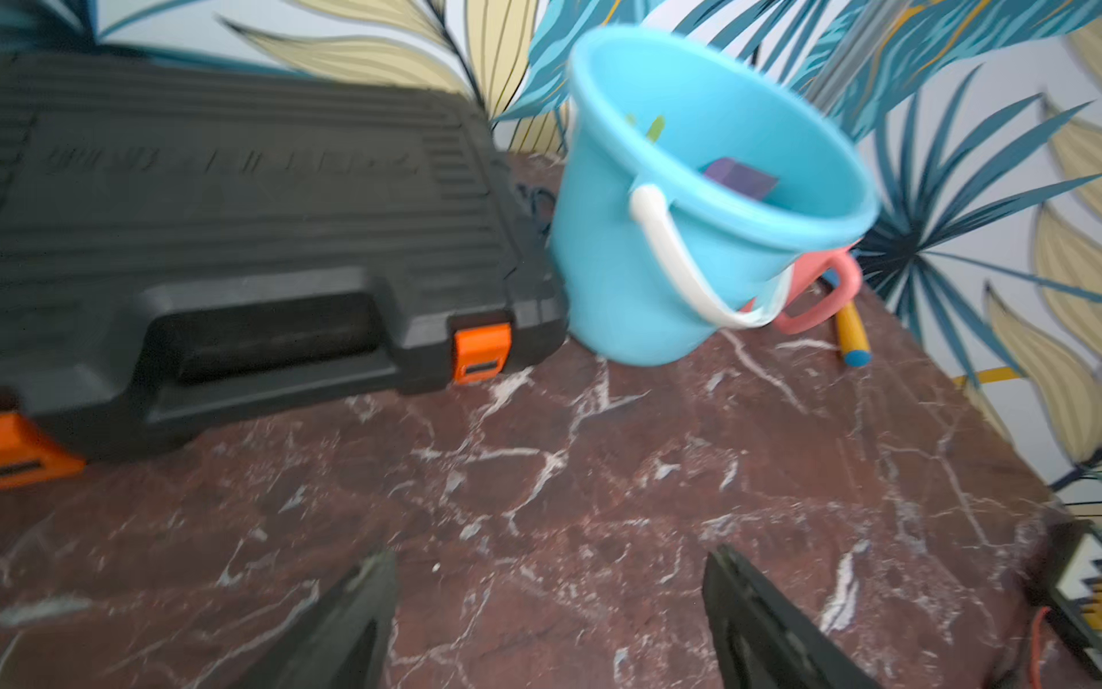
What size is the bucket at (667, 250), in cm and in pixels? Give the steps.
Real span ≈ 19.2 cm
Opposite edges: (561, 188), (872, 220)
Span in the image = √((872 - 561)² + (220 - 188)²) = 313 px
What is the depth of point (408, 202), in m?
0.282
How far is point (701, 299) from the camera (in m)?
0.220
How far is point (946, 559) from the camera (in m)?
0.339
